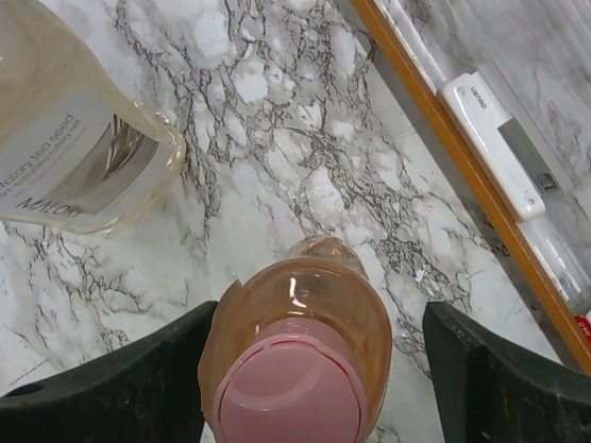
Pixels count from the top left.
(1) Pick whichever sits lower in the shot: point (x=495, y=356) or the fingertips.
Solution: In the shot, point (x=495, y=356) appears lower than the fingertips.
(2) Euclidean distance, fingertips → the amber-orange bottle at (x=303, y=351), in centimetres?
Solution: I estimate 6.7cm.
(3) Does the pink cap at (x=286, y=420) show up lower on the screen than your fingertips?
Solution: Yep.
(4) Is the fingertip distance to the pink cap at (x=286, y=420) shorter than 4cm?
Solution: nope
